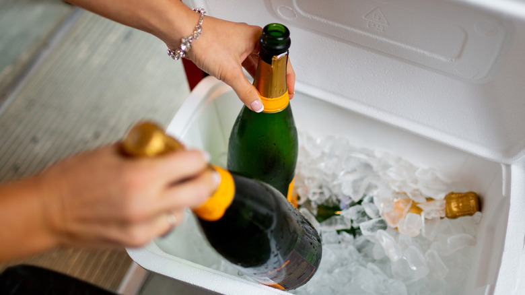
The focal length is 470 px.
Q1. In the real world, how wide is the champagne bottle at (x=245, y=221)?
A) 85 millimeters B) 45 millimeters C) 161 millimeters D) 307 millimeters
A1. A

Q2. what is distance between the champagne bottle at (x=245, y=221) and the gold foil capsule at (x=461, y=204)
A) 129 millimeters B) 538 millimeters C) 208 millimeters D) 334 millimeters
A2. D

Q3. What would you say the width of the gold foil capsule at (x=461, y=204) is?
A) 19 millimeters B) 31 millimeters C) 50 millimeters
A3. B

